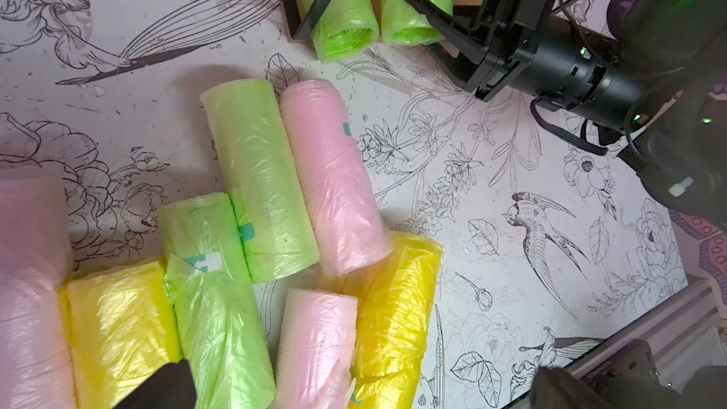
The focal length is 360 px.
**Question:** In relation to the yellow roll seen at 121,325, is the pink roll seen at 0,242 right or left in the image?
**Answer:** left

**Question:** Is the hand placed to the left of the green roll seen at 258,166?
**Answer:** no

